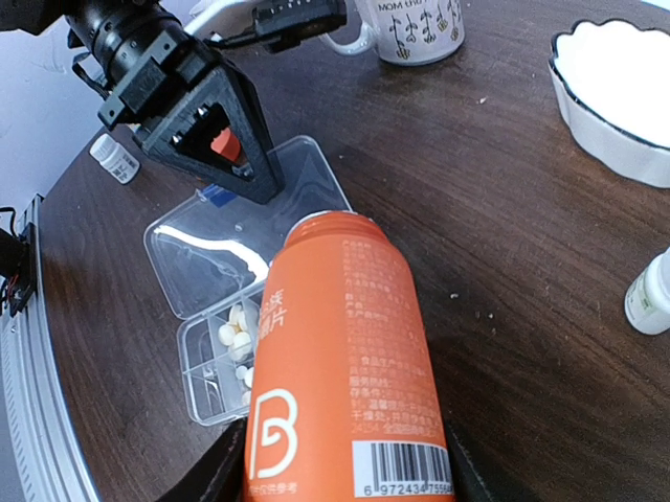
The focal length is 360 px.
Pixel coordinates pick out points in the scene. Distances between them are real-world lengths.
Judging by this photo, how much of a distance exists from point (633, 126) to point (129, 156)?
1.492 feet

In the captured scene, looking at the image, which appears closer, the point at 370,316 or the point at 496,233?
the point at 370,316

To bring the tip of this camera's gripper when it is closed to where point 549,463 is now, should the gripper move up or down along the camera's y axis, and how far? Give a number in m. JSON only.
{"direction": "down", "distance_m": 0.040}

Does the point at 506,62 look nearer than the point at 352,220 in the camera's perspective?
No

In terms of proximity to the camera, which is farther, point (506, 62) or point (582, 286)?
point (506, 62)

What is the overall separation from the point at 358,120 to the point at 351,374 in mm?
229

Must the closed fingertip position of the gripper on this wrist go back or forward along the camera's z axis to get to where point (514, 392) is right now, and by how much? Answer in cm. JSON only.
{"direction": "forward", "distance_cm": 4.7}

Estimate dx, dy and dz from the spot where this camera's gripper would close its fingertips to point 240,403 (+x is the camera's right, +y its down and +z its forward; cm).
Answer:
(-5.7, 3.1, 8.6)

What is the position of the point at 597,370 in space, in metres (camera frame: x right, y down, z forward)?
(0.119, 0.056, 0.127)

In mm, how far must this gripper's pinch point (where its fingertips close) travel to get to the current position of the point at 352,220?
70

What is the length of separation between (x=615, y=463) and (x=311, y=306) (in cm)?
15.2

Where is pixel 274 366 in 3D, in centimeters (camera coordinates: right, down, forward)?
(-1.5, 2.8, 8.0)

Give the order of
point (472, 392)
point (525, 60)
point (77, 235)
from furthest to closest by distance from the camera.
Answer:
1. point (77, 235)
2. point (525, 60)
3. point (472, 392)

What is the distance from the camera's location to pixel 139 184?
0.34 meters

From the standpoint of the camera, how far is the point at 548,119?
0.663ft

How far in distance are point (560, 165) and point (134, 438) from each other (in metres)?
0.33

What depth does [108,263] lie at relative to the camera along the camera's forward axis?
29.7cm

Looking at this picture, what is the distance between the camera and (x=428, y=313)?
0.567 ft

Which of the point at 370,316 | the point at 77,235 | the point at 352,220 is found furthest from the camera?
the point at 77,235

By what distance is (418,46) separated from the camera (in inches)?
9.91

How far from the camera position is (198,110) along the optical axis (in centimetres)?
16.9

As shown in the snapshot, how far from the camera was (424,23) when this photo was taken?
0.766ft

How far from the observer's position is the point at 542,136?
198 millimetres

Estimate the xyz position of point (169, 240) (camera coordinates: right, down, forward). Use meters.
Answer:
(-0.108, -0.005, 0.207)

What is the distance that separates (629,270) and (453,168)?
0.12 metres

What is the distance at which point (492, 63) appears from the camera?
0.812 feet

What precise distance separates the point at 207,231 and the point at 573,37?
278 millimetres
